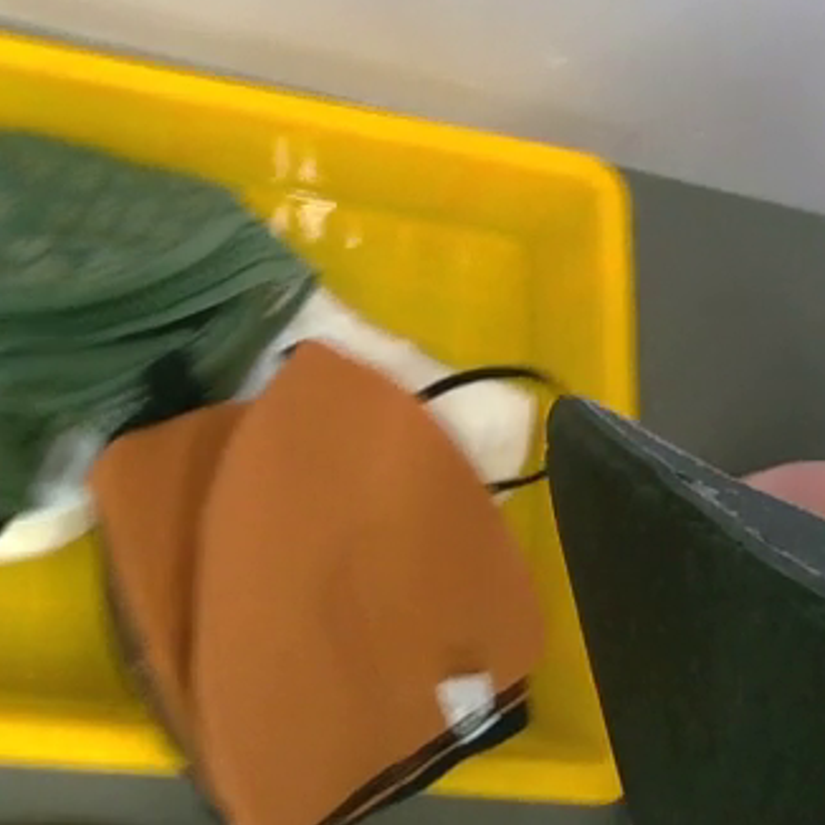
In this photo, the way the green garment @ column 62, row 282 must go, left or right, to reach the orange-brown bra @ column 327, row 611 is right.
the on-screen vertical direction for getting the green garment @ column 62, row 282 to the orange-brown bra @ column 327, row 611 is down
